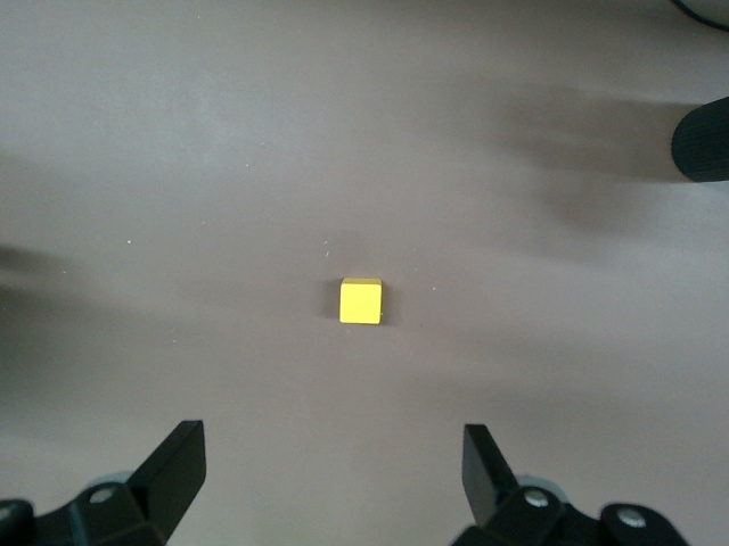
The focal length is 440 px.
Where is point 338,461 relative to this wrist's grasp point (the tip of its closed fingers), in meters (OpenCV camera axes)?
(-0.029, 0.203, 0.455)

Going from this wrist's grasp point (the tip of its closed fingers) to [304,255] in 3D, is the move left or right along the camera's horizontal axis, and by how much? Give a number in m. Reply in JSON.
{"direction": "left", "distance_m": 0.071}

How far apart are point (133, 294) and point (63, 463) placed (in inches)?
11.00

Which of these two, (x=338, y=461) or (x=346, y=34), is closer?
(x=346, y=34)

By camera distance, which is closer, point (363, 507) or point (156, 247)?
point (156, 247)

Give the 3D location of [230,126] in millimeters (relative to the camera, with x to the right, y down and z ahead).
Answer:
(-173, -188, 556)

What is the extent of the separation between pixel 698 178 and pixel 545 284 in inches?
8.75

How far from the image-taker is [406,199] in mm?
565

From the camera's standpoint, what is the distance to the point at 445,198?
564 millimetres

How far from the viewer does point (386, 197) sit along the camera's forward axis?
56.5 centimetres

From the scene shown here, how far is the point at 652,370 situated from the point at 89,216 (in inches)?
30.67

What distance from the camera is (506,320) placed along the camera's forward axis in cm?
58.5

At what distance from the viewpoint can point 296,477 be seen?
62.4 cm

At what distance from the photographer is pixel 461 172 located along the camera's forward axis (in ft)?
1.832

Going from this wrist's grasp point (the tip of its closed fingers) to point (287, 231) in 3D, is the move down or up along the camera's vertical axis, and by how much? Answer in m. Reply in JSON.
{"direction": "up", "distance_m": 0.116}

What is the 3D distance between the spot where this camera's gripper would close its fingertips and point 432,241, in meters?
0.432

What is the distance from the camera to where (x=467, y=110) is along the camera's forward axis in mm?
548

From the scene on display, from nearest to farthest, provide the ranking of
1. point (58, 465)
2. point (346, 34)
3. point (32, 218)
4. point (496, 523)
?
point (496, 523) → point (346, 34) → point (32, 218) → point (58, 465)

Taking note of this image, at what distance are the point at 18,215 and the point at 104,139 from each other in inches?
6.19

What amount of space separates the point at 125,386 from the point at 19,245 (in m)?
0.235

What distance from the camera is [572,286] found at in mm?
576

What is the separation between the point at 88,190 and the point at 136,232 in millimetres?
82

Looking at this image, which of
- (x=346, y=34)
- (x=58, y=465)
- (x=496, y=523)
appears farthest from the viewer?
(x=58, y=465)

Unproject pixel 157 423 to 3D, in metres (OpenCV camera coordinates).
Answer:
(-0.296, 0.210, 0.617)

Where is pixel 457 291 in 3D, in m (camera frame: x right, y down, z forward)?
(0.118, 0.022, 0.581)

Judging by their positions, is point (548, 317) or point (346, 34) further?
point (548, 317)

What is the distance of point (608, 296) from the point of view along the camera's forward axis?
577 millimetres
